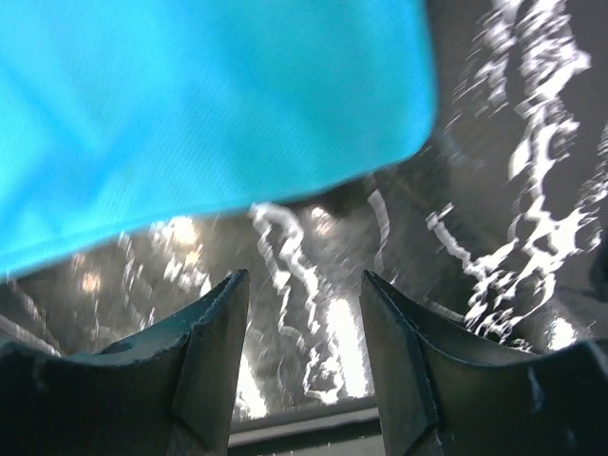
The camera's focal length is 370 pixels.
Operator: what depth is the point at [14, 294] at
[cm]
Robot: about 18.1 cm
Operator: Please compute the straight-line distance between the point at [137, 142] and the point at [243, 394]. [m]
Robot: about 0.163 m
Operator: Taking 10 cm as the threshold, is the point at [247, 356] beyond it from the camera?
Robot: yes
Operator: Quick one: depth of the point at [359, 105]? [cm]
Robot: about 12.7 cm
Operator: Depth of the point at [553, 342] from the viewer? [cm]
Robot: about 22.8 cm
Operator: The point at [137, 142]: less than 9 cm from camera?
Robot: no
